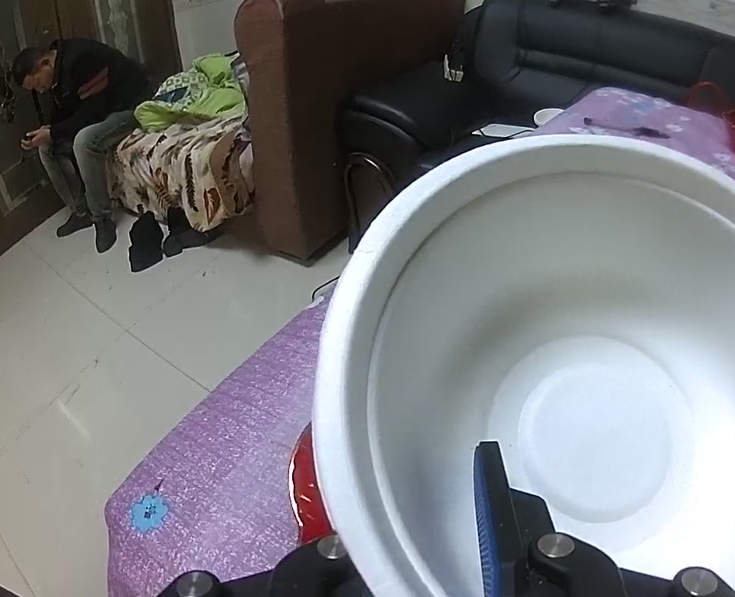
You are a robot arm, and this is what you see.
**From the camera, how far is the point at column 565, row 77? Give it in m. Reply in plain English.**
That's 1.3 m.

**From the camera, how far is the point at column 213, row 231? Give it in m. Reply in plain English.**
That's 1.8 m.

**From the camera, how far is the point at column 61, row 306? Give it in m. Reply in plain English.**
That's 1.6 m.

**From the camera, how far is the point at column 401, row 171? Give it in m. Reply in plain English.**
That's 1.3 m.

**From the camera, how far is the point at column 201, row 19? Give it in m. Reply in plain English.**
That's 2.6 m.

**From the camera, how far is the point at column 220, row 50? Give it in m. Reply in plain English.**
That's 2.6 m.

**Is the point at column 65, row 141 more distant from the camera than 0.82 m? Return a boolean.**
true

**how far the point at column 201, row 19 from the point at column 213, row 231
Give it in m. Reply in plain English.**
Around 1.8 m.

